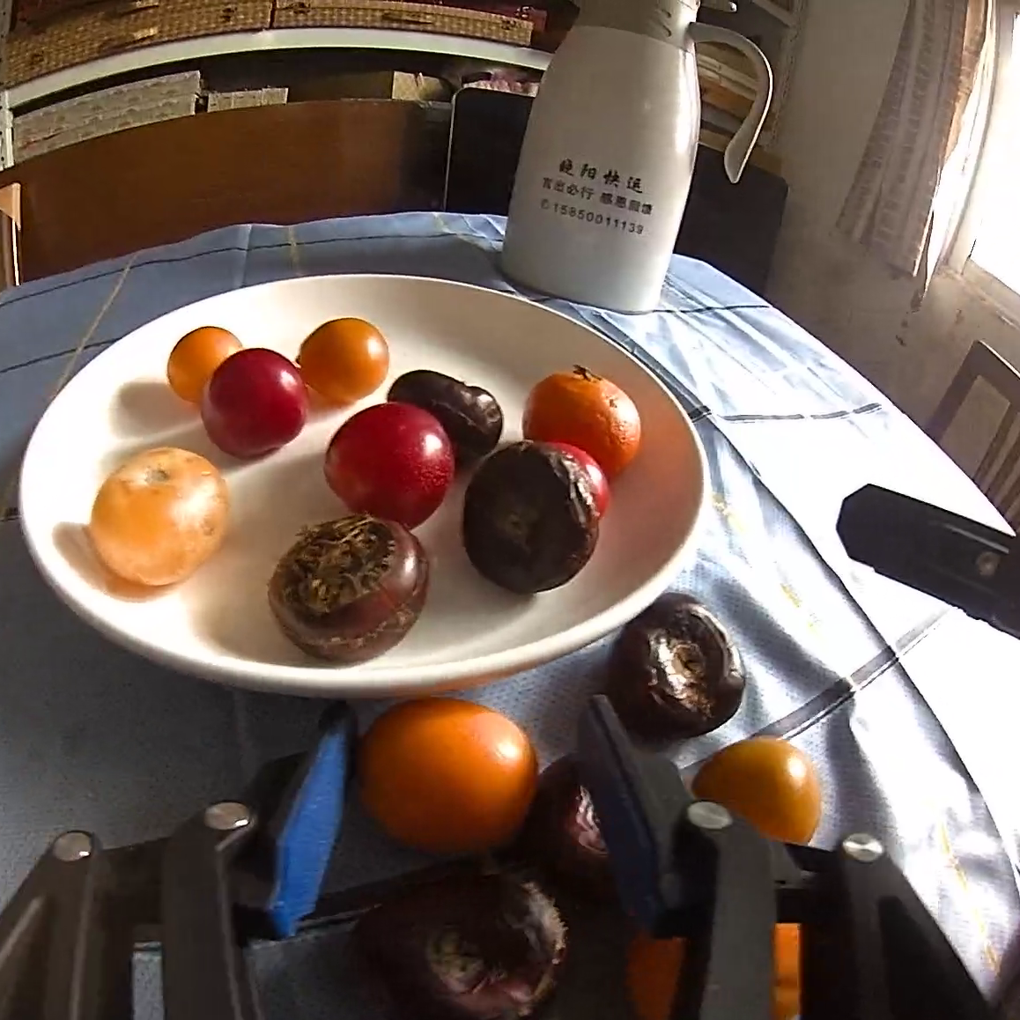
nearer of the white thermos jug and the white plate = the white plate
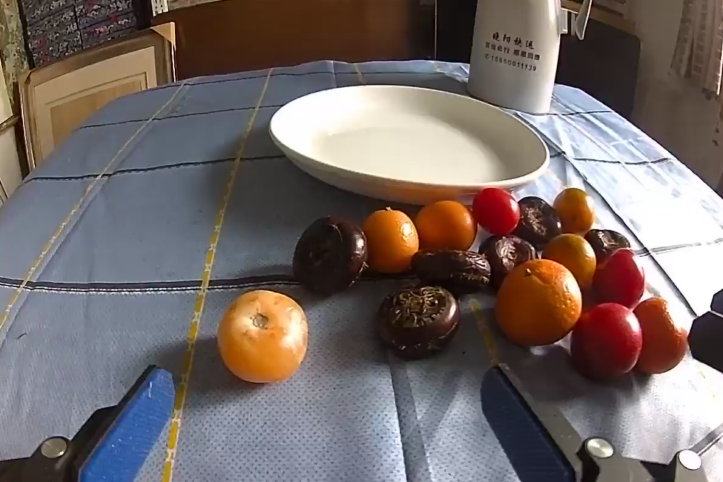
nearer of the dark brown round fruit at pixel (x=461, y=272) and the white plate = the dark brown round fruit
